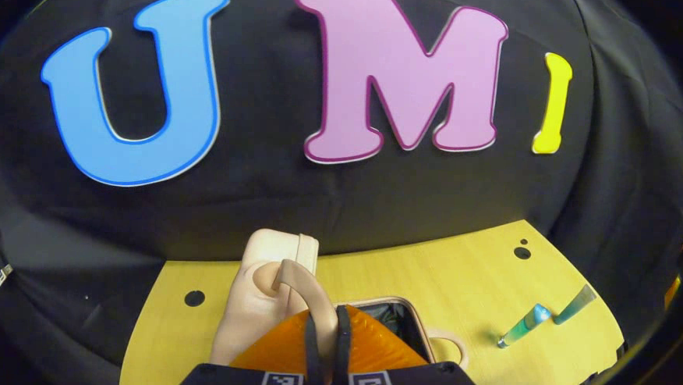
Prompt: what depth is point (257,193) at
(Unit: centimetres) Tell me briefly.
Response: Point (257,193) sits about 37.7 cm away.

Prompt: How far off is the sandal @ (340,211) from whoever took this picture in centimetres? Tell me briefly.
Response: The camera can't see the sandal from here.

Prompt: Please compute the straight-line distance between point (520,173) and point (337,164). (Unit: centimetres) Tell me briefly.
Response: My estimate is 47.7 cm.

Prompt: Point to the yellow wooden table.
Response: (461,275)

